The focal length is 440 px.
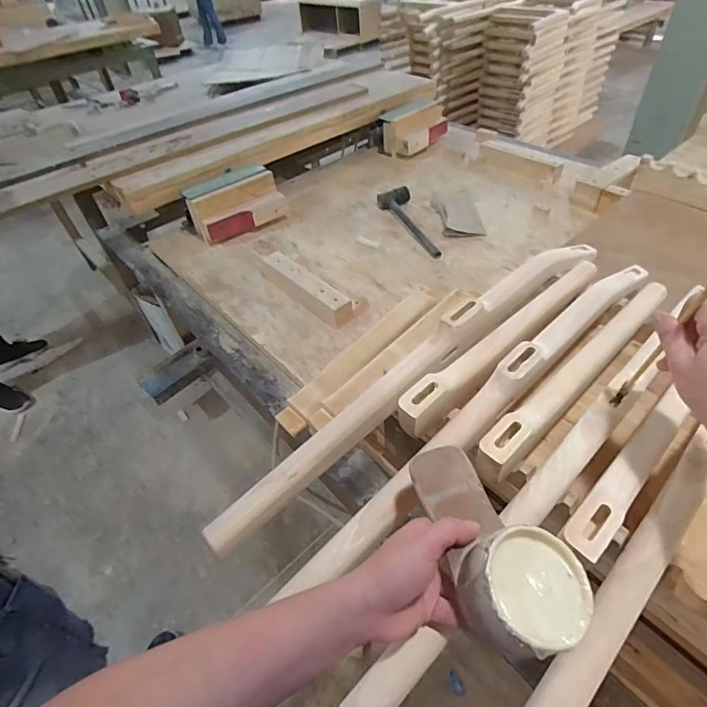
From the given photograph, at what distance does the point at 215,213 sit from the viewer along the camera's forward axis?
1.203 metres

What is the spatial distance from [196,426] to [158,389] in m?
0.210

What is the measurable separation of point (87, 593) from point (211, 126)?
4.960 feet

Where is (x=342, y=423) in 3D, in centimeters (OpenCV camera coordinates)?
(-1.2, 8.0, 50.6)

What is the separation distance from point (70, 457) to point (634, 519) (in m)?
1.802

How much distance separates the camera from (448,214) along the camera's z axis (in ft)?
3.944

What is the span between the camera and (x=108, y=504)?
1.531 metres

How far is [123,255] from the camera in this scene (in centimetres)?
131.7

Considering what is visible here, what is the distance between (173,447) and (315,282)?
105.8cm

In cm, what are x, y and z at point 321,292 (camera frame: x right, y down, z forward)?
(-7.1, -13.7, 96.7)

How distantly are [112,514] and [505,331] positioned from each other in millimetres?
1488

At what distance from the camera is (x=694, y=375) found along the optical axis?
343 millimetres

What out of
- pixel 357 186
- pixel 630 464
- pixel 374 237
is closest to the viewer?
pixel 630 464

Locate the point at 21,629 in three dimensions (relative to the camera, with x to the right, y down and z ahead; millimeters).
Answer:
(-458, 380, 627)

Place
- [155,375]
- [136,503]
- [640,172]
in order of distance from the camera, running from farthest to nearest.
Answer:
1. [155,375]
2. [136,503]
3. [640,172]

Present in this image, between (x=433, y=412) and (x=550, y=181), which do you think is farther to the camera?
(x=550, y=181)

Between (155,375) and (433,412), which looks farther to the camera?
(155,375)

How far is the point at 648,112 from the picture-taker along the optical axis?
1717mm

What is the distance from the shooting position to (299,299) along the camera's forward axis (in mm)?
1016

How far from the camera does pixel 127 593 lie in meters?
1.265

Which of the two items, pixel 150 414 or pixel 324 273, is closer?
pixel 324 273

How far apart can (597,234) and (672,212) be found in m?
0.212

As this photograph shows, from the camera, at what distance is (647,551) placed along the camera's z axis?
0.379 metres
